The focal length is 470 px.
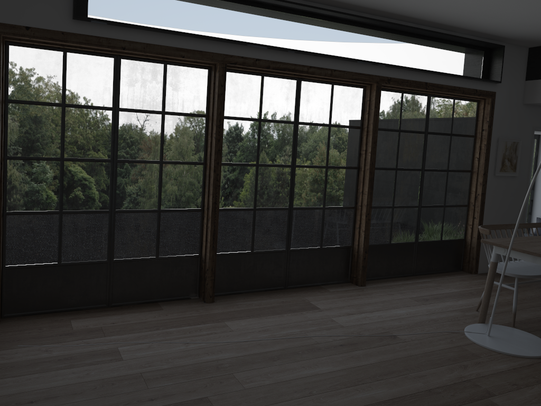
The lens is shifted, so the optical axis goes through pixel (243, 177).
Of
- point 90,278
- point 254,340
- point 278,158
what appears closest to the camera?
point 254,340

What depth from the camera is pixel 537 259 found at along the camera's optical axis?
3.73 meters

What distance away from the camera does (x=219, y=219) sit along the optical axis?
441 cm

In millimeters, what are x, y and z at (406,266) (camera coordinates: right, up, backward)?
(1926, -1040, -5507)

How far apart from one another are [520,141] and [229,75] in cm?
401

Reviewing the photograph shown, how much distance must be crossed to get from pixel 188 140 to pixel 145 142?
39 cm

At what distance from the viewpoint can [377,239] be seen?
208 inches

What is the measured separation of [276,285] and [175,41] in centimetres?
256

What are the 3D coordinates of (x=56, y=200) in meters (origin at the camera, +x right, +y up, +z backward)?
(-1.52, -0.18, -3.78)

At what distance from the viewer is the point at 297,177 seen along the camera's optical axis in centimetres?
473

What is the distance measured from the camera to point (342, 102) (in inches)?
192

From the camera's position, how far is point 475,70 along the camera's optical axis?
5646 mm

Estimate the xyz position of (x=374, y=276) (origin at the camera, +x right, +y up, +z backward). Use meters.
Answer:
(1.50, -1.12, -5.31)

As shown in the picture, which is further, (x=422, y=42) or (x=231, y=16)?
(x=422, y=42)

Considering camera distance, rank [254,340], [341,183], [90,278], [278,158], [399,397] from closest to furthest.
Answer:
[399,397], [254,340], [90,278], [278,158], [341,183]

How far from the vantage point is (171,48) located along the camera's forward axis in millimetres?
3907

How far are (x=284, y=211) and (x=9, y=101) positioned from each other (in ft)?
8.69

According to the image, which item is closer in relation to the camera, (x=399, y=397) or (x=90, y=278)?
(x=399, y=397)

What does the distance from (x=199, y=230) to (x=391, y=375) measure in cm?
203

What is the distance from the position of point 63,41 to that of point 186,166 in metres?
1.43

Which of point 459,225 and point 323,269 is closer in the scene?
point 323,269

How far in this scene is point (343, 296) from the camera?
4.67 metres

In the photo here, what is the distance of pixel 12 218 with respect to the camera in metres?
3.65
